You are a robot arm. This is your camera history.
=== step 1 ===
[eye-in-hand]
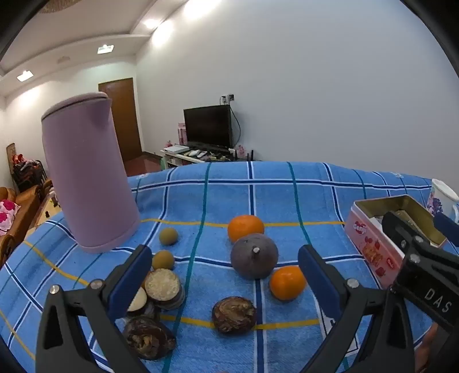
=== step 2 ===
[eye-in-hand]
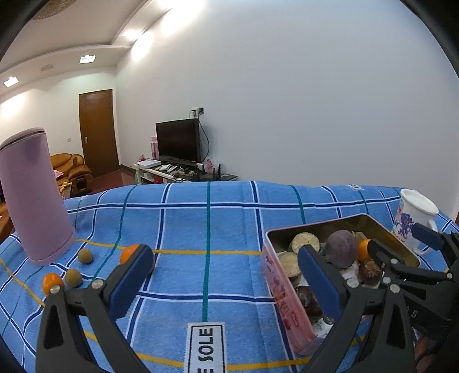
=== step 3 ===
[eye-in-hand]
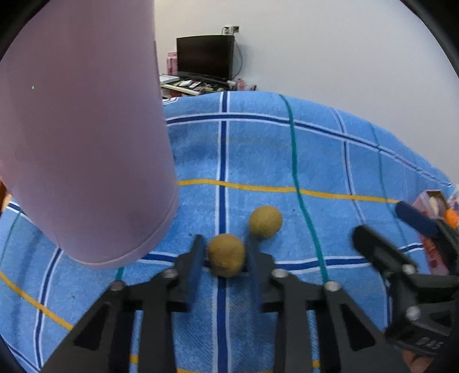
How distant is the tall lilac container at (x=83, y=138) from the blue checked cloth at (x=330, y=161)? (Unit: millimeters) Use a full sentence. The tall lilac container at (x=83, y=138) lies at a distance from the blue checked cloth at (x=330, y=161) of about 217 mm.
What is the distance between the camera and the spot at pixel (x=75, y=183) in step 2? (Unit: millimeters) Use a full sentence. The spot at pixel (x=75, y=183) in step 2 sits 2181 mm from the camera.
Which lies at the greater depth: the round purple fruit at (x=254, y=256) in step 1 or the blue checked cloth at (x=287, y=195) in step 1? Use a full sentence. As for the round purple fruit at (x=254, y=256) in step 1 and the blue checked cloth at (x=287, y=195) in step 1, the farther away is the blue checked cloth.
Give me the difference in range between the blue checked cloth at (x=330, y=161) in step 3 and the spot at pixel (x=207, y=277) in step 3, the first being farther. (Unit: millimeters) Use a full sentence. The depth offset of the blue checked cloth at (x=330, y=161) in step 3 relative to the spot at pixel (x=207, y=277) in step 3 is 65 mm.
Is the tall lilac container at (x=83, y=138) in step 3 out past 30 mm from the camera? Yes.
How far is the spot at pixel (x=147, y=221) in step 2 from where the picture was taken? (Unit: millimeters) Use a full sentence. The spot at pixel (x=147, y=221) in step 2 has a depth from the camera of 271 mm.
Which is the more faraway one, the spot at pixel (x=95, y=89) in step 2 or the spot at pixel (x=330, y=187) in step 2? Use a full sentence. Comparing the spot at pixel (x=95, y=89) in step 2 with the spot at pixel (x=330, y=187) in step 2, the object at greater depth is the spot at pixel (x=95, y=89) in step 2.
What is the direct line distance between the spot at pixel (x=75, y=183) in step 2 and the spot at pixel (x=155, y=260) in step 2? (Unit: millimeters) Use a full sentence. In the real scene, the spot at pixel (x=75, y=183) in step 2 and the spot at pixel (x=155, y=260) in step 2 are separated by 3136 mm, point to point.
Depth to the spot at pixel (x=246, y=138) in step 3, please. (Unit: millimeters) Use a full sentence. The picture puts the spot at pixel (x=246, y=138) in step 3 at a depth of 173 mm.
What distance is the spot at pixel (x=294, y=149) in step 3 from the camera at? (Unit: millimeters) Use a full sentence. The camera is separated from the spot at pixel (x=294, y=149) in step 3 by 172 mm.
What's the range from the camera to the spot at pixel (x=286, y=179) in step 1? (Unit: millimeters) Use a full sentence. The spot at pixel (x=286, y=179) in step 1 has a depth from the camera of 296 mm.
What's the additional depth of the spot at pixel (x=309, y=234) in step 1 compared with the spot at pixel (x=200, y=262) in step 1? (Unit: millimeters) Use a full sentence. The depth gap between the spot at pixel (x=200, y=262) in step 1 and the farther spot at pixel (x=309, y=234) in step 1 is 31 mm.
